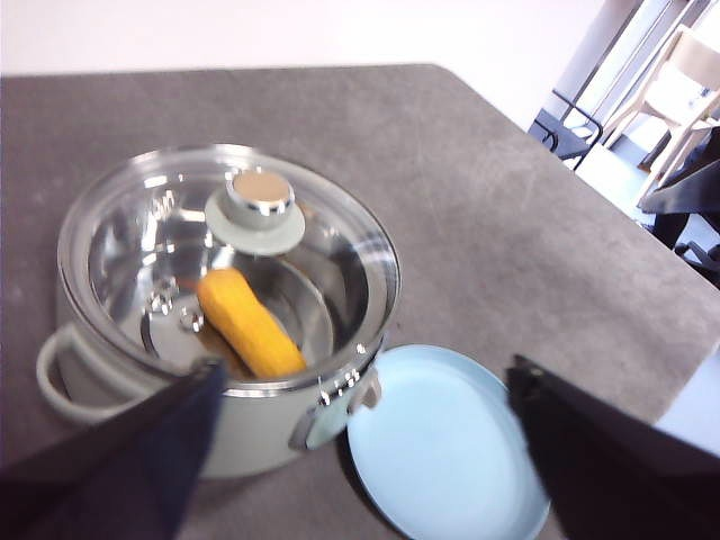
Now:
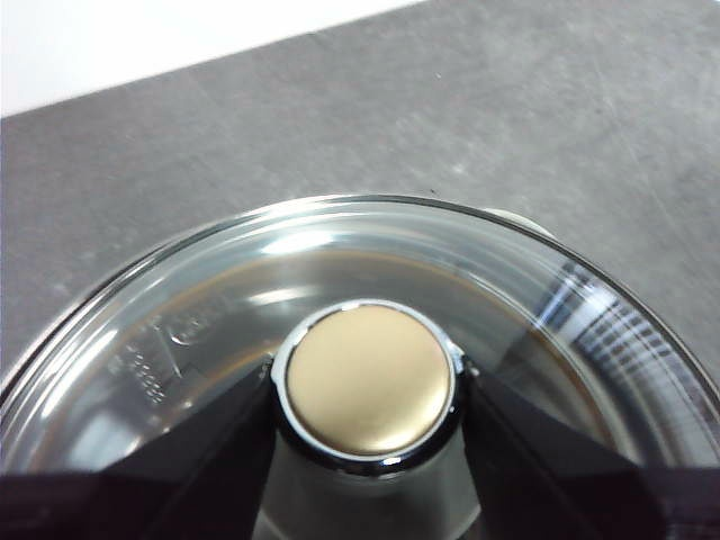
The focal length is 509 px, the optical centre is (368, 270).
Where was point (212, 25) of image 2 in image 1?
[155, 47]
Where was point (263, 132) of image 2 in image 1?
[187, 128]
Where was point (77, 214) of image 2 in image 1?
[44, 154]
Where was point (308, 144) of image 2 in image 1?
[220, 143]
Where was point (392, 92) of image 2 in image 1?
[281, 122]
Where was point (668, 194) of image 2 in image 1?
[442, 216]
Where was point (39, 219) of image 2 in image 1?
[14, 153]
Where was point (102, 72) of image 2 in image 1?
[64, 61]
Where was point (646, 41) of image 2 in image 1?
[451, 127]
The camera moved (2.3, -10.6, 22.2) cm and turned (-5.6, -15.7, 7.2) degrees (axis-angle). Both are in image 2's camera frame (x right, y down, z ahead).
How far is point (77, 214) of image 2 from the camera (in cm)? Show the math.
In image 1: (44, 154)
Lens distortion: small
Corrected for the turn = (44, 154) rotated by (5.6, 15.7, -7.2) degrees = (197, 148)
Parallax in x = 197 - 77 = 120 px
Pixels from centre = 197 - 368 = -171 px
Depth = (focal length * move right - pixels from centre * move ahead) / parallax = (509 * 2.3 - (-171) * 22.2) / 120 = (1170.7 - (-3796.2)) / 120 = 4966.9 / 120 = 41.4 cm
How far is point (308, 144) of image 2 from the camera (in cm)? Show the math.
In image 1: (220, 143)
Lens distortion: small
Corrected for the turn = (220, 143) rotated by (5.6, 15.7, -7.2) degrees = (344, 106)
Parallax in y = 106 - 144 = -38 px
Pixels from centre = 106 - 270 = -164 px
Depth = (focal length * move down - pixels from centre * move ahead) / parallax = (509 * (-10.6) - (-164) * 22.2) / (-38) = (-5395.4 - (-3640.8)) / (-38) = -1754.6 / (-38) = 46.2 cm
